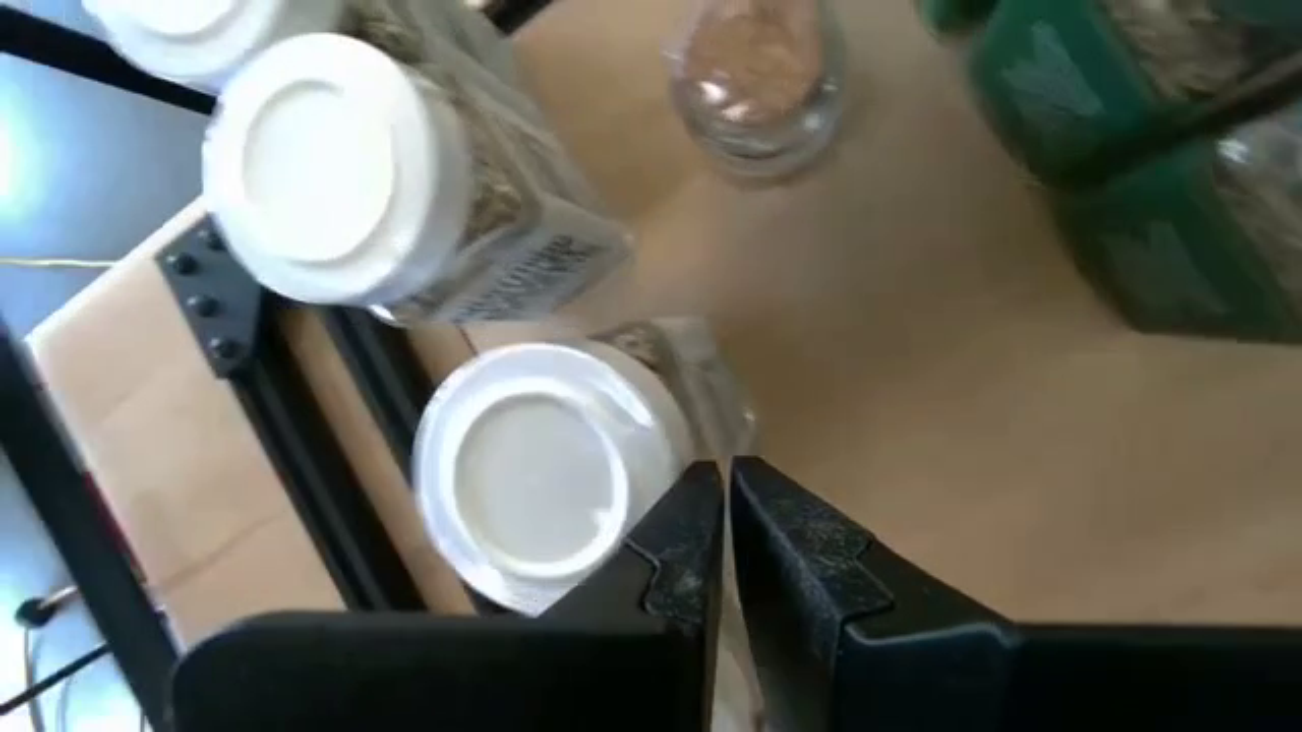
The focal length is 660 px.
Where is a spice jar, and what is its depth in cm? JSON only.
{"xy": [757, 57], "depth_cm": 13.8}
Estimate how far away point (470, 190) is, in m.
0.117
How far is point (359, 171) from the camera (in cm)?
10.9
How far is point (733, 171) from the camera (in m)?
0.194
